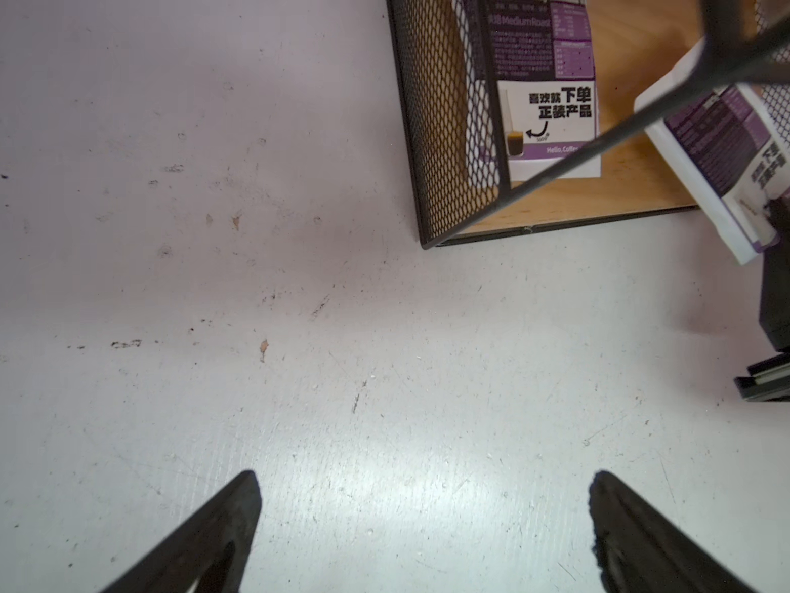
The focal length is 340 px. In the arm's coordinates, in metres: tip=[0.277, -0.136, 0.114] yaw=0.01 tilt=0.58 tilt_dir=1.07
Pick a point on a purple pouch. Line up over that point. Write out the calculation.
Purple pouch: pixel (713, 136)
Where the gripper would land: (367, 400)
Offset right in the image ≈ 0.206 m
Offset up in the image ≈ 0.147 m
Image right, in the arm's axes = (cos(yaw), sin(yaw)) = (cos(0.01), sin(0.01)) = (1.000, 0.010)
Image up, in the arm's axes = (-sin(yaw), cos(yaw)) = (-0.010, 1.000)
Move = offset right × image right + offset up × image up = 0.206 × (1.000, 0.010) + 0.147 × (-0.010, 1.000) = (0.205, 0.149) m
Goal = tip + move = (0.277, -0.136) + (0.205, 0.149) = (0.482, 0.013) m
Distance to move = √(0.205² + 0.149²) = 0.253 m
Lined up already (within 0.02 m)? 0.253 ≥ 0.02, so no
